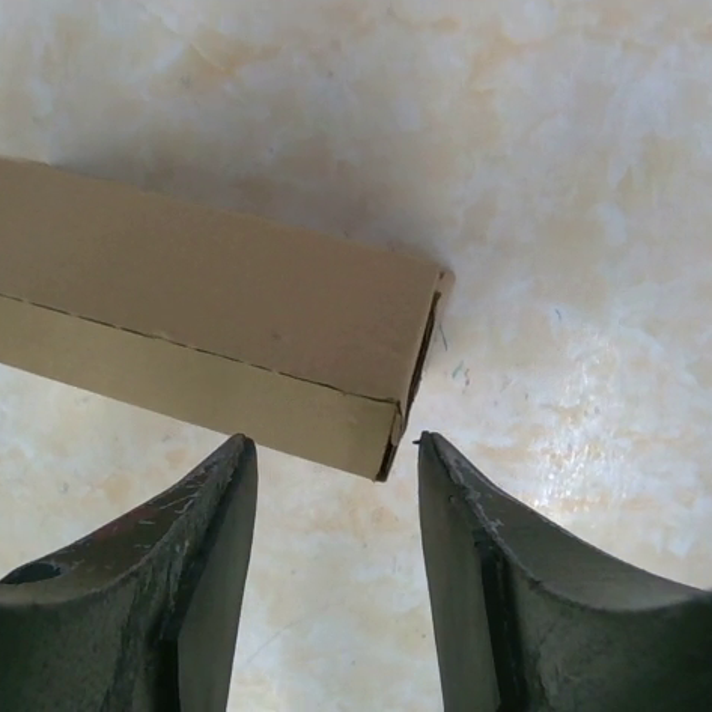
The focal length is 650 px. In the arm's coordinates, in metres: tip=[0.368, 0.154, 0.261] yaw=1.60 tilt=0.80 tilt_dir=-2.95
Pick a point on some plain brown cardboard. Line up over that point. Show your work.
Plain brown cardboard: pixel (228, 319)
Spot straight below the gripper: (409, 358)
Error right in the picture: about -0.041 m
Error up in the picture: about 0.027 m
Picture right, in the arm's axes = (cos(yaw), sin(yaw)) = (cos(1.60), sin(1.60)) = (-0.029, 1.000)
Picture up, in the arm's axes = (-sin(yaw), cos(yaw)) = (-1.000, -0.029)
Move = error right * picture right + error up * picture up = -0.041 * (-0.029, 1.000) + 0.027 * (-1.000, -0.029) = (-0.026, -0.042) m
New position = tip + move = (0.368, 0.154) + (-0.026, -0.042) = (0.342, 0.112) m
Length of the move = sqrt((-0.026)^2 + (-0.042)^2) = 0.049 m
Lined up before moving (within 0.02 m)? 0.049 >= 0.02, so no
